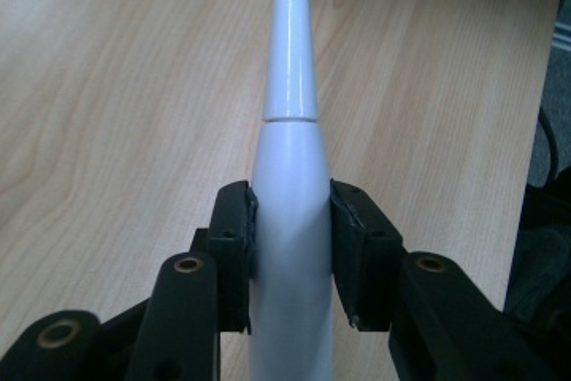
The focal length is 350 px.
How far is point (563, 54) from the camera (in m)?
0.87
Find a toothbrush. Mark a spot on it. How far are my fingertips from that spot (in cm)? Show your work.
Where the fingertips would meet: at (281, 213), depth ≈ 11.4 cm
Toothbrush: at (291, 291), depth ≈ 9.0 cm
Forward = object depth - fingertip depth = 9.0 - 11.4 = -2.4 cm
Right of the fingertips ≈ 0.1 cm
Down from the fingertips ≈ 1.9 cm
Total distance = √(forward² + right² + down²) = √((-2.4)² + 0.1² + 1.9²) = 3.1 cm
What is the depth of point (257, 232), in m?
0.09
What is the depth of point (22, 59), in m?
0.20
